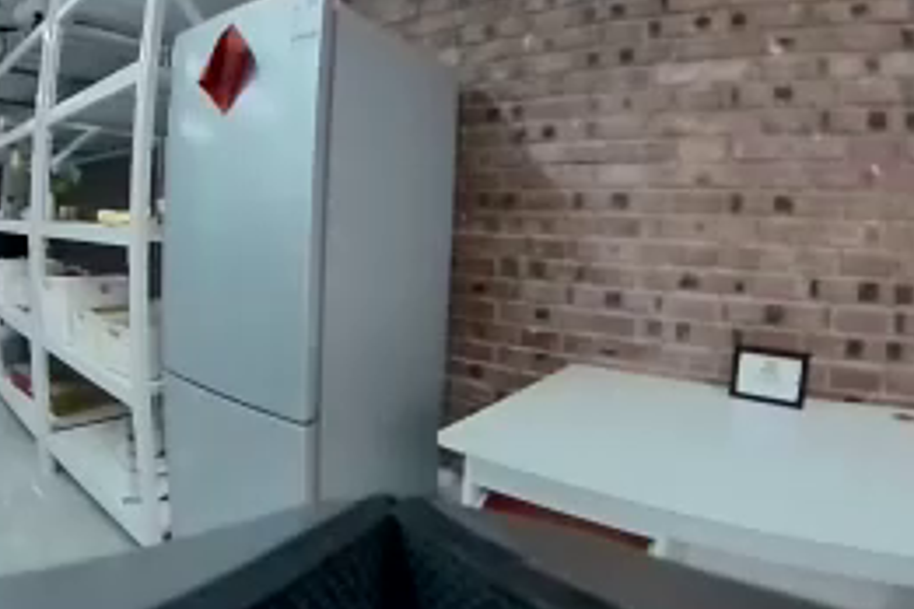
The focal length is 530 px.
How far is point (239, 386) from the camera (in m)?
1.07
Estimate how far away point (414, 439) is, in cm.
132.4
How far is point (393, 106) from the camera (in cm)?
116.0
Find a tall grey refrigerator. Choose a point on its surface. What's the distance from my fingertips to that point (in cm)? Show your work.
Where the fingertips would meet: pixel (369, 489), depth: about 10.7 cm
Tall grey refrigerator: pixel (313, 131), depth: about 95.2 cm
Forward = object depth - fingertip depth = 95.2 - 10.7 = 84.5 cm
Right of the fingertips: about -15.7 cm
Down from the fingertips: about -25.3 cm
Distance = sqrt(forward^2 + right^2 + down^2) = sqrt(84.5^2 + (-15.7)^2 + (-25.3)^2) = 89.6 cm
